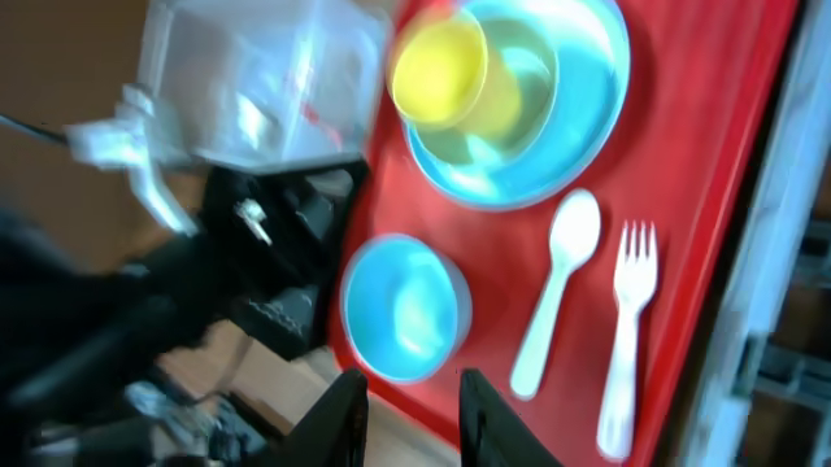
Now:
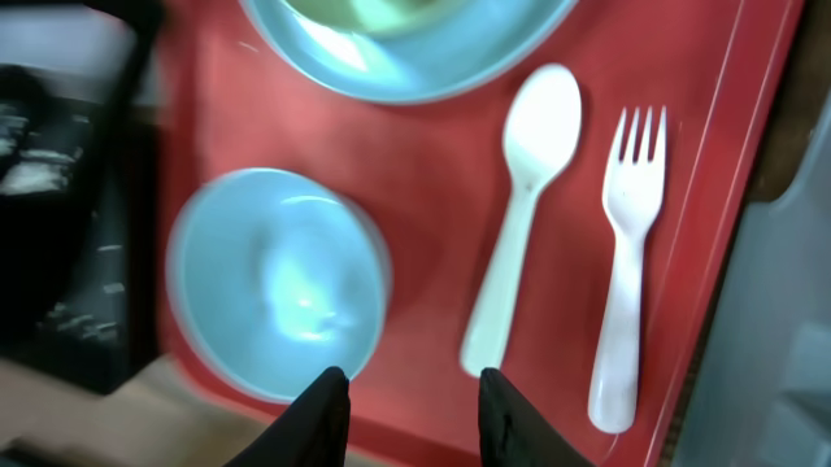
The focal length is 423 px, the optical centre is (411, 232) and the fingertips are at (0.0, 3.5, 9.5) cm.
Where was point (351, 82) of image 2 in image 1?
[462, 191]
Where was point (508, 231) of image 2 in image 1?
[546, 295]
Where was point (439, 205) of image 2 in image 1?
[507, 274]
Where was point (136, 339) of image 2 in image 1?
[314, 333]
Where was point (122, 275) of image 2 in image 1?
[314, 293]
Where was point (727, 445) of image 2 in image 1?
out of view
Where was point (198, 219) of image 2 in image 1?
[362, 263]
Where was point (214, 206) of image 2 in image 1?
[374, 258]
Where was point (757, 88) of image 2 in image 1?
[716, 217]
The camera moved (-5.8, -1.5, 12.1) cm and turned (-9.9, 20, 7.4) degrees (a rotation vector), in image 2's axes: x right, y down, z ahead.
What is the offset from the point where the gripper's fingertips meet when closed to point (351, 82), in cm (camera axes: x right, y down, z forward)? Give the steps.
In image 1: (462, 191)
Lens distortion: small
Without the rotation = (462, 191) rotated by (9.9, -20, -7.4) degrees = (300, 116)
Disparity in x = 300 - 351 = -51 px
Pixels from centre = 300 - 411 = -111 px
Depth = (focal length × move right - pixels from centre × move ahead) / disparity = (423 × (-5.8) - (-111) × 12.1) / (-51) = (-2453.4 - (-1343.1)) / (-51) = -1110.3 / (-51) = 21.8 cm
Right of the camera = (x - centre x) × depth / focal length = (351 - 411) × 21.8 / 423 = -3.1 cm
Down from the camera = (y - centre y) × depth / focal length = (82 - 232) × 21.8 / 423 = -7.7 cm
Offset = (right, down, depth) - fingertips = (-3.1, -7.7, 21.8) - (0.0, 3.5, 9.5) = (-3.1, -11.2, 12.3) cm
Would the fingertips close on that exact spot? no
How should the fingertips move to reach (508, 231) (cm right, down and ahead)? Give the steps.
In image 1: (546, 295)
Lens distortion: small
Without the rotation = (546, 295) rotated by (9.9, -20, -7.4) degrees = (396, 212)
Disparity in x = 396 - 508 = -112 px
Pixels from centre = 396 - 411 = -15 px
Depth = (focal length × move right - pixels from centre × move ahead) / disparity = (423 × (-5.8) - (-15) × 12.1) / (-112) = (-2453.4 - (-181.5)) / (-112) = -2271.9 / (-112) = 20.3 cm
Right of the camera = (x - centre x) × depth / focal length = (508 - 411) × 20.3 / 423 = 4.7 cm
Down from the camera = (y - centre y) × depth / focal length = (231 - 232) × 20.3 / 423 = 0.0 cm
Offset = (right, down, depth) - fingertips = (4.7, 0.0, 20.3) - (0.0, 3.5, 9.5) = (4.7, -3.5, 10.8) cm
Would the fingertips close on that exact spot? no
